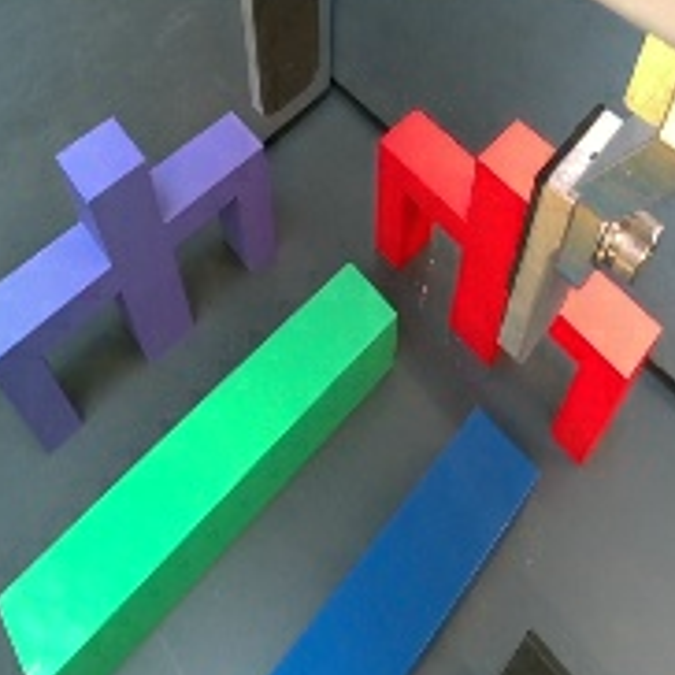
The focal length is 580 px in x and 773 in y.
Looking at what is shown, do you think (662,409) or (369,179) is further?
(369,179)

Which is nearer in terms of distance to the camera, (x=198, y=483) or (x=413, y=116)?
(x=198, y=483)

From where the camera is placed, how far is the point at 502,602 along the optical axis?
0.273 m

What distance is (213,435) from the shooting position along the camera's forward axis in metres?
0.273

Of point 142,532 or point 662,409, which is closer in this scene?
point 142,532

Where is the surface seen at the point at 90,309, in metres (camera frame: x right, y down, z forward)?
(-0.119, -0.010, 0.284)

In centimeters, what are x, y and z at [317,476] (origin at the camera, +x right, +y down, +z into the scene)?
(-1.0, 5.4, 30.3)

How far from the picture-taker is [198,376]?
0.331 m

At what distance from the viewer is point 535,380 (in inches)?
12.67

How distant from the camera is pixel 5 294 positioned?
273 millimetres

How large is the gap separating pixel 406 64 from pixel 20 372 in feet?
0.924

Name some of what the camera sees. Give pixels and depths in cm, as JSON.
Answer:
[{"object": "blue bar", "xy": [394, 621], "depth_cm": 23.6}]

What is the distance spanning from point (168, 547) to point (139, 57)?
0.747ft

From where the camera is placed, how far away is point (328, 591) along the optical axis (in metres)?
0.278

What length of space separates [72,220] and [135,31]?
3.74 inches

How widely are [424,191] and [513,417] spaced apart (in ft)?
0.340

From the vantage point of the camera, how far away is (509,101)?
1.189 ft

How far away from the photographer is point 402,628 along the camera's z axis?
0.770ft
